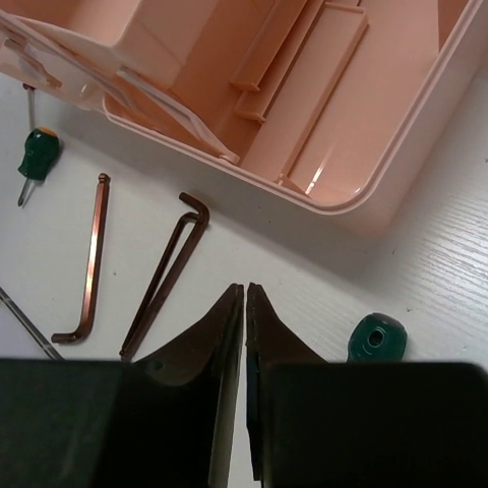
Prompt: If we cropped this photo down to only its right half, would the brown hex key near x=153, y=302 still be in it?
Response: no

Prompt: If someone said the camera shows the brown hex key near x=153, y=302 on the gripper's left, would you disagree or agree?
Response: agree

